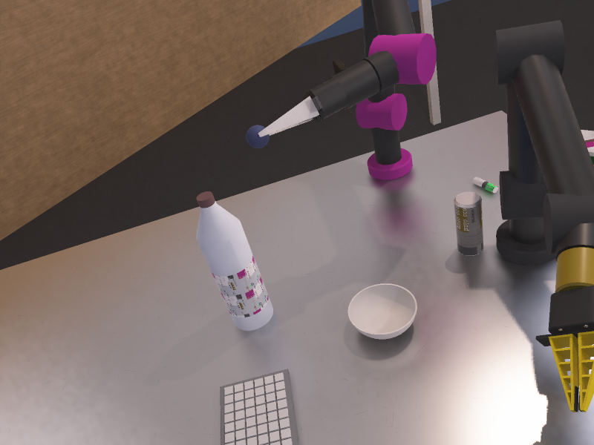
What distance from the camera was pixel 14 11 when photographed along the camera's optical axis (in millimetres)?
3241

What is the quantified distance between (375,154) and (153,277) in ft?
2.184

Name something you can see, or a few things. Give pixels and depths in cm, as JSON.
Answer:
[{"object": "battery", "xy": [485, 185], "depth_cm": 124.7}, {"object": "can", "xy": [468, 223], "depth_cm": 103.4}]

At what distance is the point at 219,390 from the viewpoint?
0.965 meters

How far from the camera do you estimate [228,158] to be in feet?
11.943

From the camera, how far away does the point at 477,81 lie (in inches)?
144.51

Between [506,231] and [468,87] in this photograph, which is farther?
[468,87]

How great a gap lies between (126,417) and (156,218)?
234.9 cm

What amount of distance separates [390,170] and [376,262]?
32.9cm

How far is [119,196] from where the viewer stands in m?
3.568

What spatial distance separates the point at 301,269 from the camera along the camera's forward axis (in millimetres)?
1184

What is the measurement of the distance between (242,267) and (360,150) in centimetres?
242.1

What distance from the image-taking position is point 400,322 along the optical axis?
0.984 m

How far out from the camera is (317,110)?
0.936 metres

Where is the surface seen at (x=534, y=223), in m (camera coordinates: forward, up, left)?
(0.993, -0.002, -0.457)

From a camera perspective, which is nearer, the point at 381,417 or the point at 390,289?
the point at 381,417

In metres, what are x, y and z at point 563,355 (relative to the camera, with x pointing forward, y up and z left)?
(0.691, -0.178, -0.356)

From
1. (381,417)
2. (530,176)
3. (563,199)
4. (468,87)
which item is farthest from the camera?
(468,87)
